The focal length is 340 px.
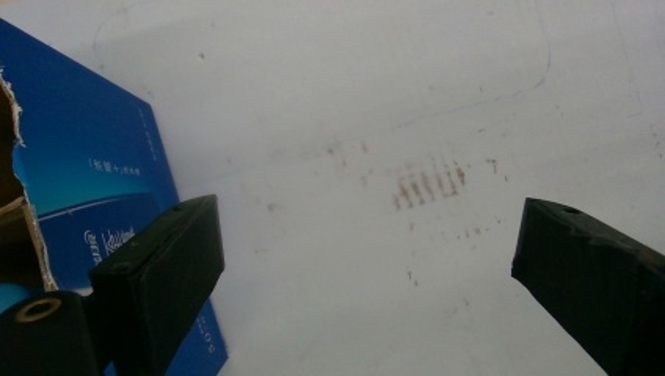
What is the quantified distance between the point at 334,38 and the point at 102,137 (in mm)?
212

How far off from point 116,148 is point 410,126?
0.240 metres

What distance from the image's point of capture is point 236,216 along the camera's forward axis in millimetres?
315

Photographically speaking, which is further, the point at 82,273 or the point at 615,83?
the point at 615,83

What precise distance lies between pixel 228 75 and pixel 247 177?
9.7cm

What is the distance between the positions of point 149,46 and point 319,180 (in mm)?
202

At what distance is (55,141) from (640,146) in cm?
46.7

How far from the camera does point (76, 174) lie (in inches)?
7.26

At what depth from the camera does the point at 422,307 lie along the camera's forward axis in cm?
31.8

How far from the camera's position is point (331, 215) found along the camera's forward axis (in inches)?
12.49

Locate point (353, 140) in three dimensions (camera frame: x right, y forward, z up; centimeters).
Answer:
(1.9, 31.9, 4.5)

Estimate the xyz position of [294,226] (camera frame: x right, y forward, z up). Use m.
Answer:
(-0.036, 0.316, -0.035)

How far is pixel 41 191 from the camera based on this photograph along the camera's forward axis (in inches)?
6.23

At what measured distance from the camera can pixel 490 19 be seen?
325 millimetres

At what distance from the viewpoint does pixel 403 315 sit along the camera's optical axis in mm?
318

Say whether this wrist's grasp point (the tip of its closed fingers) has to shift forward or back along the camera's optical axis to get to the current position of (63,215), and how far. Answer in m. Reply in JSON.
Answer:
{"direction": "forward", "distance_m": 0.054}

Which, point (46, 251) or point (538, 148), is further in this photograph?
point (538, 148)

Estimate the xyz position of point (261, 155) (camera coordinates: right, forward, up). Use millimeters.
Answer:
(-67, 316, 30)

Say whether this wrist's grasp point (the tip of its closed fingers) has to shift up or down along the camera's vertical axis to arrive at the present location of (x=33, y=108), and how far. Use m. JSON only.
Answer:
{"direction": "up", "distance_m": 0.047}

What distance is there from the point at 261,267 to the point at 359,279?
92 mm

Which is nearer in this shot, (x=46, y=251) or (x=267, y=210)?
(x=46, y=251)

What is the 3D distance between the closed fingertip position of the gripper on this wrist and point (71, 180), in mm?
163

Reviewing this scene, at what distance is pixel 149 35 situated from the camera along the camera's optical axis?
315 mm

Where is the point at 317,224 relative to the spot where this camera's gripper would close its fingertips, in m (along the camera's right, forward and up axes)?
(-0.024, 0.203, -0.026)

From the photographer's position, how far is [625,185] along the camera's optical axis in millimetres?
325
